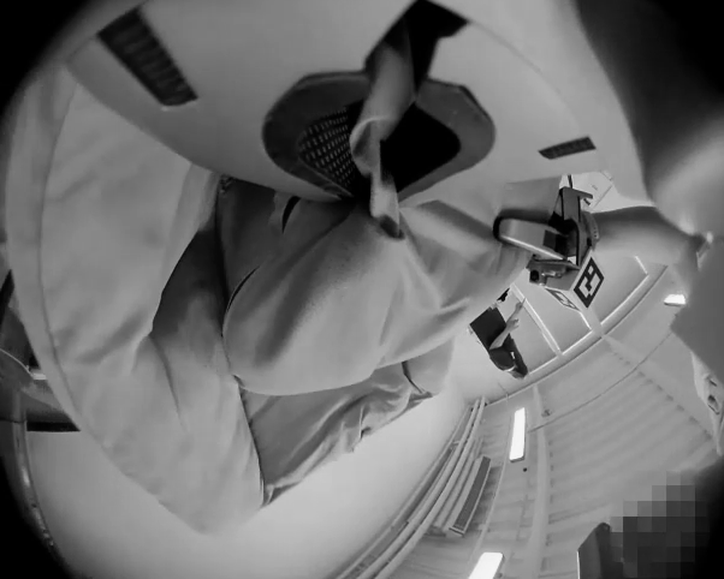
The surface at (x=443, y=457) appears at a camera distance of 2.18 meters.
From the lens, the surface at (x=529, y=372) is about 2.78 meters away.
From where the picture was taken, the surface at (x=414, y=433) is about 2.35 meters away.
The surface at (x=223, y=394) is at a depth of 0.16 meters.
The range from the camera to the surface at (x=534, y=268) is 0.22 meters.
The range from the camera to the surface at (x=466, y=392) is 3.61 meters.
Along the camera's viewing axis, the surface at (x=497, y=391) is 3.16 meters out.
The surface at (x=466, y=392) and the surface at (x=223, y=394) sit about 4.93 meters from each other.
